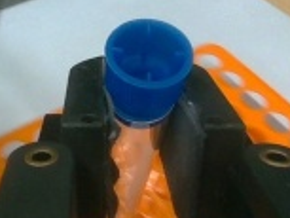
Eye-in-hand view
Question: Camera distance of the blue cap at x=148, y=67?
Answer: roughly 8.5 cm

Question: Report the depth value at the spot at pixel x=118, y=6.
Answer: roughly 42.5 cm

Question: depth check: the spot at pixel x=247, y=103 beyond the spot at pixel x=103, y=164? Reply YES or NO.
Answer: YES

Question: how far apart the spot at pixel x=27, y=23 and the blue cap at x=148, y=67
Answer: roughly 34.5 cm

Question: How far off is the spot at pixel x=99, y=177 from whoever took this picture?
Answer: roughly 7.8 cm

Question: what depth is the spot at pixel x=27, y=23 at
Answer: roughly 39.9 cm

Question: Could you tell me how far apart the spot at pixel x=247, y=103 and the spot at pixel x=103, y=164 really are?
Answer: roughly 23.1 cm

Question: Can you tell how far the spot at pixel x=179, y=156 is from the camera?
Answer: roughly 8.6 cm

